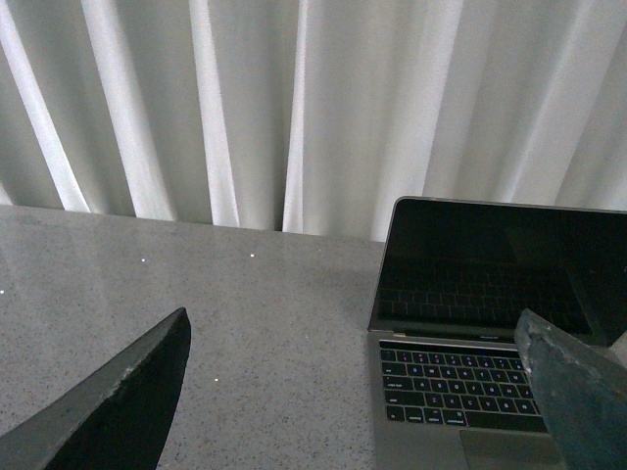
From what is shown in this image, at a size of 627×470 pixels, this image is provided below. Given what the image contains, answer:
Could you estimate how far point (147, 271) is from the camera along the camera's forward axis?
0.571m

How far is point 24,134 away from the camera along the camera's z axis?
0.666 meters

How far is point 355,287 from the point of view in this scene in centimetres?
56.9

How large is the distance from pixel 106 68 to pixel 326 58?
313 mm

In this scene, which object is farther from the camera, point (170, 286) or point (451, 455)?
point (170, 286)

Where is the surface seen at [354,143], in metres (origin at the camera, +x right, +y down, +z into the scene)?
(0.065, -0.156, 0.623)

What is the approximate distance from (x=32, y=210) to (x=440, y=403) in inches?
29.20

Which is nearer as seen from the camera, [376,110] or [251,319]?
[251,319]

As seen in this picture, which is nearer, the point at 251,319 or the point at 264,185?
the point at 251,319

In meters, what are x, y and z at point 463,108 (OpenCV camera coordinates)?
(0.207, -0.183, 0.535)

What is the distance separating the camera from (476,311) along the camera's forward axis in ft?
1.436

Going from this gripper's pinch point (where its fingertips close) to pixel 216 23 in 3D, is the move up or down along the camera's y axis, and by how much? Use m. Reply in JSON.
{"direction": "up", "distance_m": 0.299}

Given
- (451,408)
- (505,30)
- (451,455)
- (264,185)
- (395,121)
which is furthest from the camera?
(264,185)

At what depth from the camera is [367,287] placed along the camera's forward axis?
0.571 meters

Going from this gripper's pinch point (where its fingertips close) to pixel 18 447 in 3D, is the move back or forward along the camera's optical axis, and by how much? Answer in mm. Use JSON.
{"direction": "back", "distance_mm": 44}

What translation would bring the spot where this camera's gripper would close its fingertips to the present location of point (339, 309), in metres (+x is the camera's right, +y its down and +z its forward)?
(0.027, 0.071, 0.425)

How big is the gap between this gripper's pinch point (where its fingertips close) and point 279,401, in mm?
335

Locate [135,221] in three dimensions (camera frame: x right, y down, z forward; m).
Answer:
(-0.314, -0.034, 0.689)

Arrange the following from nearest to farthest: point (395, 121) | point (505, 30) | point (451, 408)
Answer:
1. point (451, 408)
2. point (505, 30)
3. point (395, 121)

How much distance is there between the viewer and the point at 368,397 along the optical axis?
41.2 centimetres

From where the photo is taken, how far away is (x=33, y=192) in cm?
73.2

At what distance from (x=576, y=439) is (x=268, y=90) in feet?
1.885

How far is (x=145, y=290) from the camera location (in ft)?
1.762

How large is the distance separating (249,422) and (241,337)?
4.50 inches

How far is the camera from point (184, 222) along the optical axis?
70.1 centimetres

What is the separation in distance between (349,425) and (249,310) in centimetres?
19.9

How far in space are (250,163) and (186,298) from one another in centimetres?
23.1
